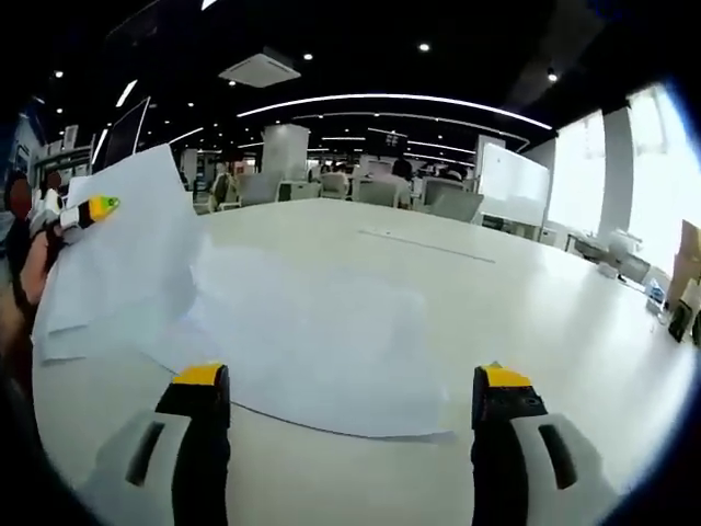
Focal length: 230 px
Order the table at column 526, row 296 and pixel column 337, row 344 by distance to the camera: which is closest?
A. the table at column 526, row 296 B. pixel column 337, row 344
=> B.
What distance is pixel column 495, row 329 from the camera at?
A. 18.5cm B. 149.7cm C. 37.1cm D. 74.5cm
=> A.
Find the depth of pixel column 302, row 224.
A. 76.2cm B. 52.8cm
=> B.
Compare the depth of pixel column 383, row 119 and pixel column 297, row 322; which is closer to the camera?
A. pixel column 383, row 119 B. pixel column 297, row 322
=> B.
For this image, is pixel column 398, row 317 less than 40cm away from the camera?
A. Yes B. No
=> A.
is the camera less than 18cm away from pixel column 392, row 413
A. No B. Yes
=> B.
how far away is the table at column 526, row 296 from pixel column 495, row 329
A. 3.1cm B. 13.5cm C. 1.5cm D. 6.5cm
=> B.
